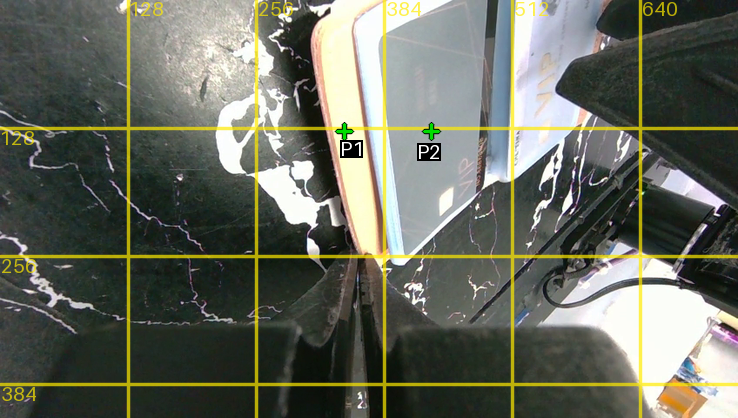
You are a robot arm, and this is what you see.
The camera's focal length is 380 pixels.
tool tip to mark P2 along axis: 1.9 cm
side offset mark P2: right by 2.5 cm
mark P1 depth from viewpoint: 10.4 cm
